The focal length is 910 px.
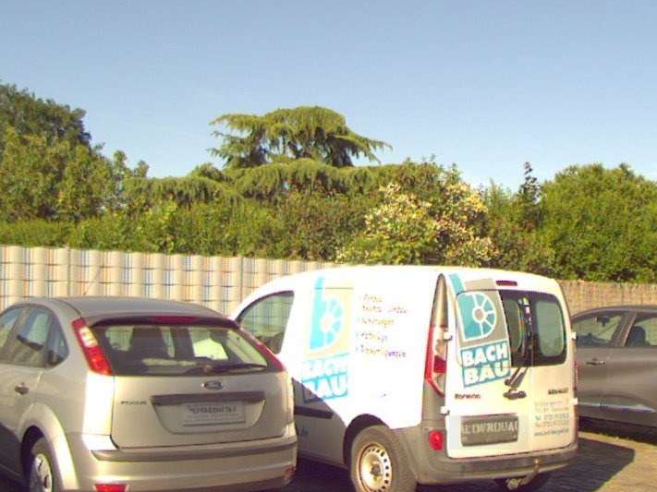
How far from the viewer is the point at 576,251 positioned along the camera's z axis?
18.6 m

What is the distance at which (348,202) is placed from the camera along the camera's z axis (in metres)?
16.5

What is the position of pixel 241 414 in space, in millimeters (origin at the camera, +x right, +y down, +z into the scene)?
(-559, 1044, 5763)

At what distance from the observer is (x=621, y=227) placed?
18548mm

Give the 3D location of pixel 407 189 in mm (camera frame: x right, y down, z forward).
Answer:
(1405, -968, 16574)

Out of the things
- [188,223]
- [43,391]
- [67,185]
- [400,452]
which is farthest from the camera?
[67,185]

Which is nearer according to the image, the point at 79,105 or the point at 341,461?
the point at 341,461

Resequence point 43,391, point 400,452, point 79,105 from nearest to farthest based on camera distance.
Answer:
point 43,391 < point 400,452 < point 79,105

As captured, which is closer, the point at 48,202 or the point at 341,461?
the point at 341,461

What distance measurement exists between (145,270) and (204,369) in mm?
6825

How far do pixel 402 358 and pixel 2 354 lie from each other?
290 centimetres

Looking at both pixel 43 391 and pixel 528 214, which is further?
pixel 528 214

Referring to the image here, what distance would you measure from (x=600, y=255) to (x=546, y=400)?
12032mm

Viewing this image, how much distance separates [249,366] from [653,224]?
48.5 feet

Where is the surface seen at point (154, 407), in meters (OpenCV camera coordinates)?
(-1.06, 0.95, 5.44)

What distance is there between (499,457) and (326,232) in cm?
1097

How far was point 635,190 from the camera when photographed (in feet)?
64.3

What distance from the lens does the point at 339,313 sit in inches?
280

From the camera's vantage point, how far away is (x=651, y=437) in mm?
10510

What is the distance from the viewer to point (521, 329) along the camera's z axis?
6.76 m

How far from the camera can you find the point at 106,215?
18.6 m

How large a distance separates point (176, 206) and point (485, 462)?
12484mm

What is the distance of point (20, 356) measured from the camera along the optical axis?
638cm
